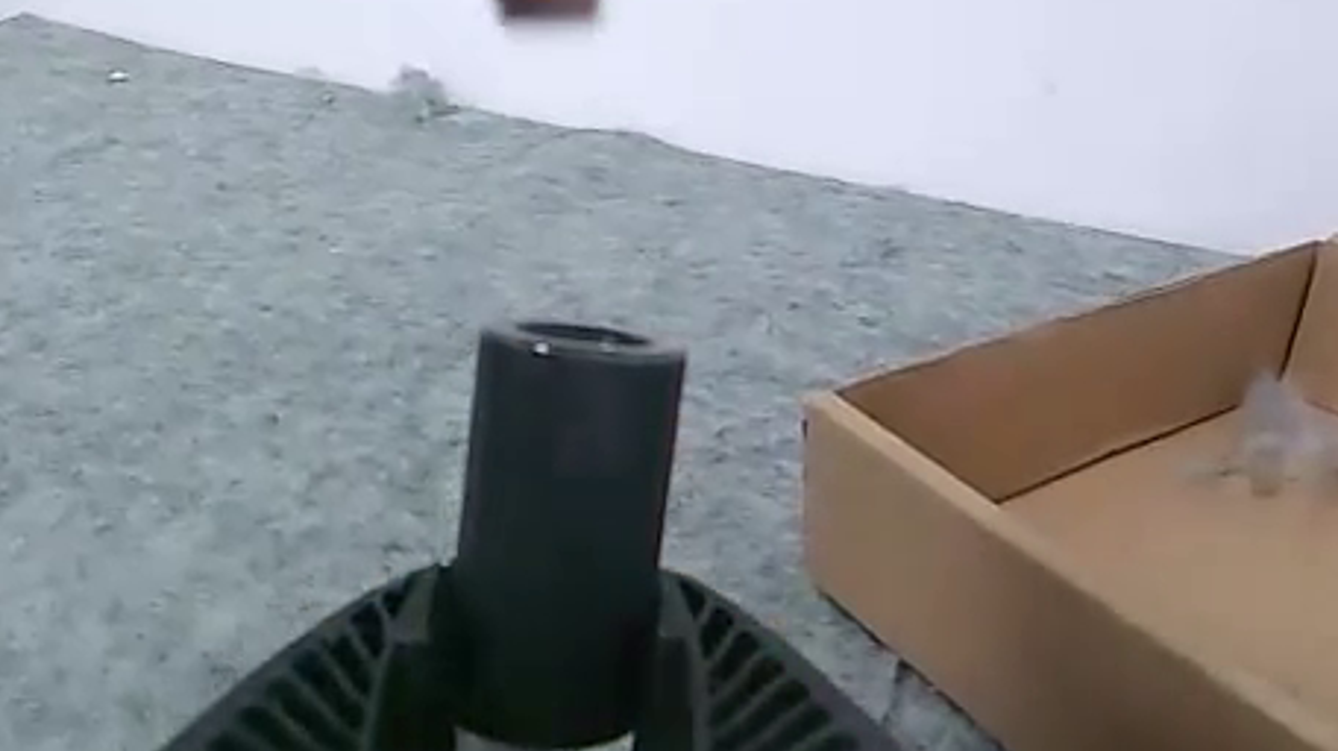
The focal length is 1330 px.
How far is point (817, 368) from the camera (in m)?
0.374
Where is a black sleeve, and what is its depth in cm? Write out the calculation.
Location: (564, 508)
Endpoints: (463, 526), (661, 547)
Span in pixels = sqrt((661 - 463)^2 + (547 - 526)^2) = 199 px
Physical span: about 1.9 cm
Distance = focal length * physical span / span in pixels = 1330 * 1.9 / 199 = 12.7 cm
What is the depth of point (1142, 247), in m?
0.443
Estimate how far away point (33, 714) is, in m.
0.252
